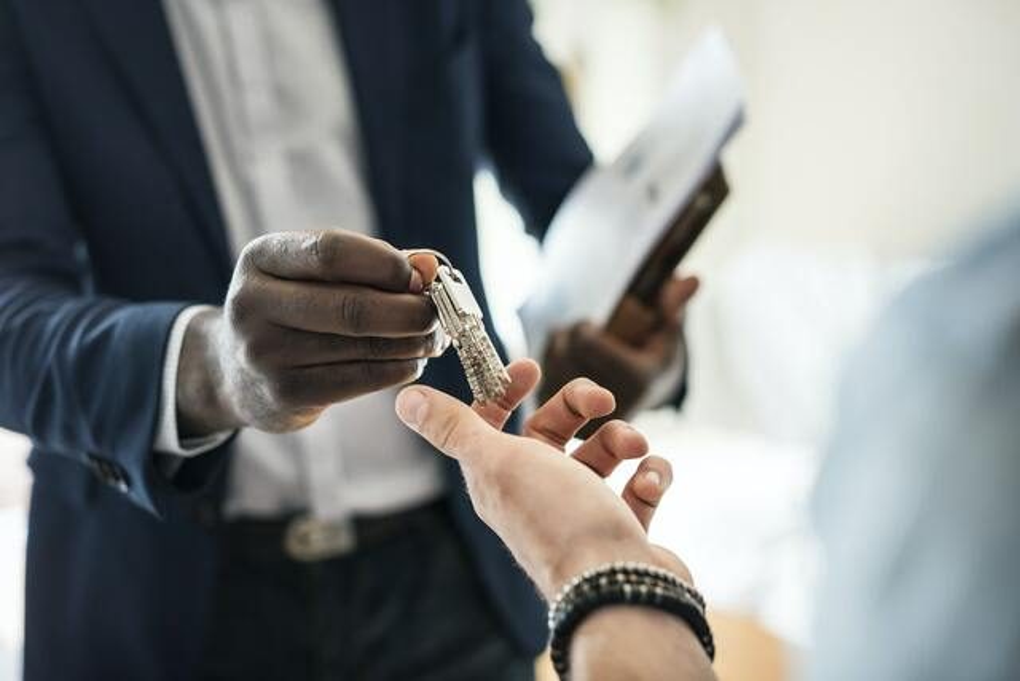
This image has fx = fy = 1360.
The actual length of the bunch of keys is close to 8.5 cm.
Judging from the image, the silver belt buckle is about 5.4 cm long.
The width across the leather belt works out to 2.9 cm.
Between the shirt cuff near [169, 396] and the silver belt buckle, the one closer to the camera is the shirt cuff.
